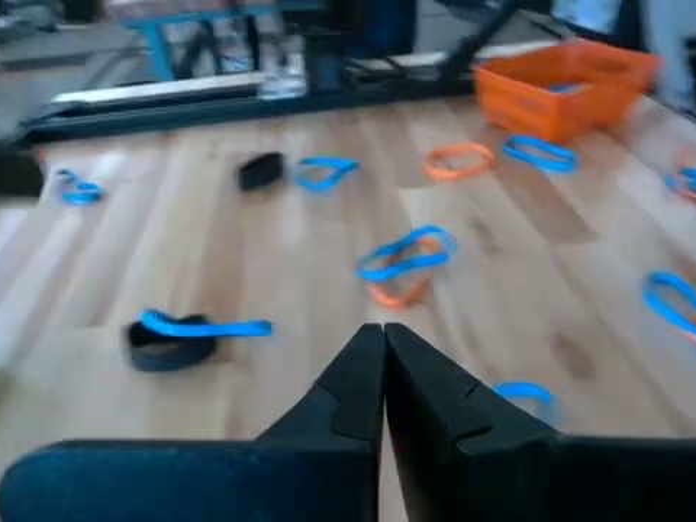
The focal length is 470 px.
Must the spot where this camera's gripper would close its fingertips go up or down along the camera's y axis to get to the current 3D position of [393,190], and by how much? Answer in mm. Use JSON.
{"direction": "up", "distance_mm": 82}

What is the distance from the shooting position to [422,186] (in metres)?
0.42

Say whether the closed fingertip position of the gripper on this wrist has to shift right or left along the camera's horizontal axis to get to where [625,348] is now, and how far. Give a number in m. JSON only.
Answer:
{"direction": "right", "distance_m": 0.147}

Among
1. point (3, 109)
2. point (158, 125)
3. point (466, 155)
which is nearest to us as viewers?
point (466, 155)

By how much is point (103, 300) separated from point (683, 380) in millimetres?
362

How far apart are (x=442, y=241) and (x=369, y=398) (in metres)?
0.29

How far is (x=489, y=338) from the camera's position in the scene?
0.28 meters

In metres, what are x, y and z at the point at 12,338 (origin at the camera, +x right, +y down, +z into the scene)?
(-0.223, 0.052, 0.306)

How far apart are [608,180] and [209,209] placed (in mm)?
347

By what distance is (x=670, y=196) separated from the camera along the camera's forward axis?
0.38 m

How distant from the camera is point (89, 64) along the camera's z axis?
382.8 cm

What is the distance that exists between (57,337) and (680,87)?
24.73 inches

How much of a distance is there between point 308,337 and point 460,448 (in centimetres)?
23.7

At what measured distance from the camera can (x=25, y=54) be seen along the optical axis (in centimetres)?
414.5

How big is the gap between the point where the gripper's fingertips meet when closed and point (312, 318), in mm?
196

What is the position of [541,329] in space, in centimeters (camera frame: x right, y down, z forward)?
(11.5, 4.1, 28.0)

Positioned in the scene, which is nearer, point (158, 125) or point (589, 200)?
point (589, 200)

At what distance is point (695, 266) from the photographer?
312mm

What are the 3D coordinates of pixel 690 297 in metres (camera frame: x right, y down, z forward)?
(0.209, 0.023, 0.286)

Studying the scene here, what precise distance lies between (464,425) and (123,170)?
50.9 cm

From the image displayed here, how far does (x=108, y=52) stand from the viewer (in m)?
3.99

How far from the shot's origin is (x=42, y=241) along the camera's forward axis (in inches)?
15.60

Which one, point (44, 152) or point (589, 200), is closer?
point (589, 200)

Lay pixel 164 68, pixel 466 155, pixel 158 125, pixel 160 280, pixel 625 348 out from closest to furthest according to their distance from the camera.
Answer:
pixel 625 348 < pixel 160 280 < pixel 466 155 < pixel 158 125 < pixel 164 68

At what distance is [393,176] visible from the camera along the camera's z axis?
436mm

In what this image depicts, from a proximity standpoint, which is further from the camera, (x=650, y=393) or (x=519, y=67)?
(x=519, y=67)

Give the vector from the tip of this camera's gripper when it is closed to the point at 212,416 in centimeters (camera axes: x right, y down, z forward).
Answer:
(-8.2, 6.4, 14.0)
